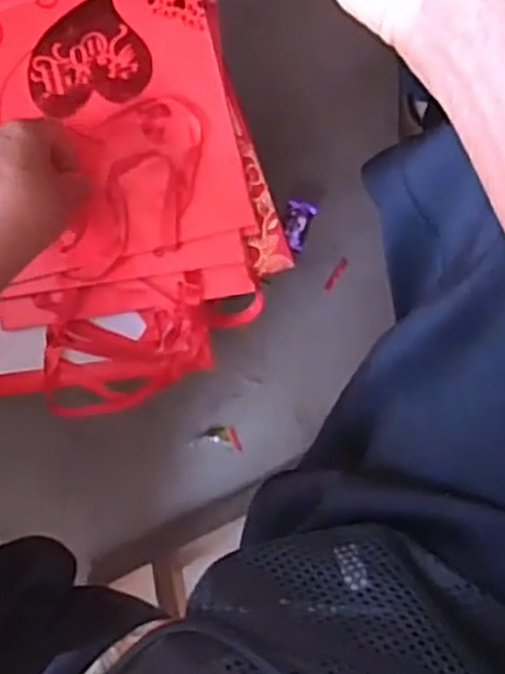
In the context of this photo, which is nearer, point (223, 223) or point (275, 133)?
point (223, 223)

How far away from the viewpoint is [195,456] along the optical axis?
0.772m

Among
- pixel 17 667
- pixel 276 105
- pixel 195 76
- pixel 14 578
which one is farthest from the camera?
pixel 276 105

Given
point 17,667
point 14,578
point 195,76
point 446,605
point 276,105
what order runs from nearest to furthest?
point 446,605 < point 17,667 < point 14,578 < point 195,76 < point 276,105

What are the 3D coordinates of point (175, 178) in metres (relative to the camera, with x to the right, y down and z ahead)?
(-0.054, -0.111, 0.528)

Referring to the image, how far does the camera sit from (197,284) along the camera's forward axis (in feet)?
1.781

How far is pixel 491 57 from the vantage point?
0.228 m

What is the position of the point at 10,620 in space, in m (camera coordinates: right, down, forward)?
(-0.128, 0.150, 0.401)

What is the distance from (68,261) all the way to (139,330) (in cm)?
7.0

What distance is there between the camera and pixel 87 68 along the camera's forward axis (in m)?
0.529

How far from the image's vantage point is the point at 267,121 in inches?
28.55

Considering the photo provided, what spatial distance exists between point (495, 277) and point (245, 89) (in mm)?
482

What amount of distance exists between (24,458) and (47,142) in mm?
403

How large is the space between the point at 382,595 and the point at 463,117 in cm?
19.0

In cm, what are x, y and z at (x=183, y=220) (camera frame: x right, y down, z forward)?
(-4.8, -8.2, 52.9)

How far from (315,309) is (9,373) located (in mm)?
319

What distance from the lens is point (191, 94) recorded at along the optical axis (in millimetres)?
526

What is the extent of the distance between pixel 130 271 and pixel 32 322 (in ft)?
0.271

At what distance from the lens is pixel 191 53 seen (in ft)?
1.723

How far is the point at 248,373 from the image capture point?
767mm

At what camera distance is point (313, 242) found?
0.756 metres

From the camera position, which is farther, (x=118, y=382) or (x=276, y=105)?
(x=276, y=105)

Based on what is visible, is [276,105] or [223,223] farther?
[276,105]
